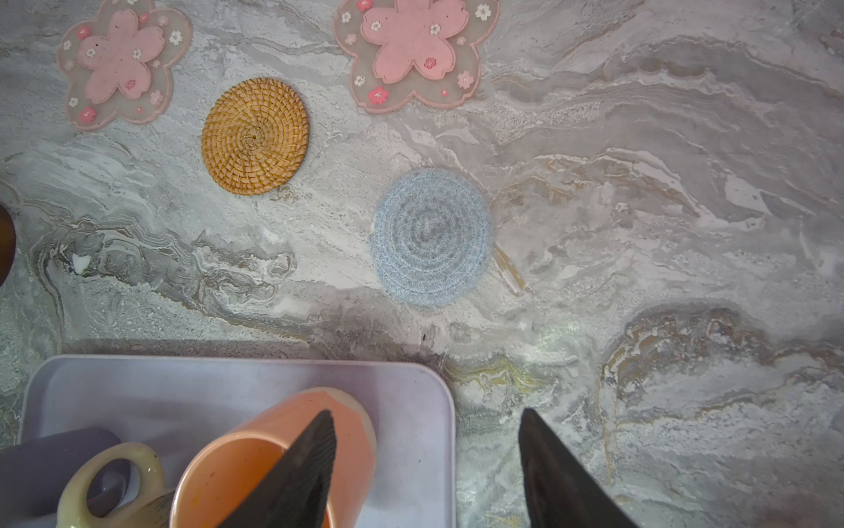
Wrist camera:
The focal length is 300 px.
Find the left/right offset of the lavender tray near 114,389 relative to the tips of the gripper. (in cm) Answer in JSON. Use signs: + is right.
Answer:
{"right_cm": -27.9}
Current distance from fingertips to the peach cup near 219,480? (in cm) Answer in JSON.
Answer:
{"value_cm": 16.5}
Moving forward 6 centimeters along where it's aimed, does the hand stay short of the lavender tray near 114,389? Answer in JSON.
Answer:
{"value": true}
